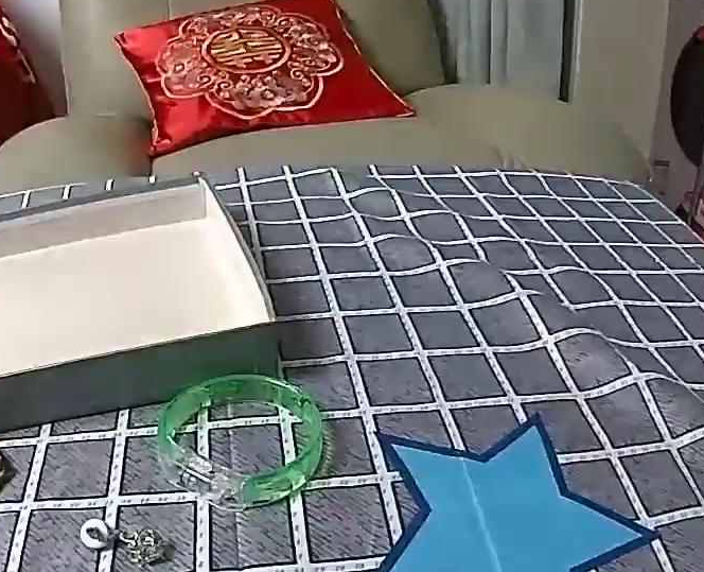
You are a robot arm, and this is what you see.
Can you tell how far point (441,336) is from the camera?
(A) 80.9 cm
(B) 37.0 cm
B

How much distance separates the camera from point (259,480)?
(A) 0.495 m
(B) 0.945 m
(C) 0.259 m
C

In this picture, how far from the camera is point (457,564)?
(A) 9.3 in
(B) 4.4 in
A

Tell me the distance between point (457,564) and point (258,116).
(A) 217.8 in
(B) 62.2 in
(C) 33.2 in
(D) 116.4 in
C

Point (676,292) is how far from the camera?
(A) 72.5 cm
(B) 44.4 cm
B

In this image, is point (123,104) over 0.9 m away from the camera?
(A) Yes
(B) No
A

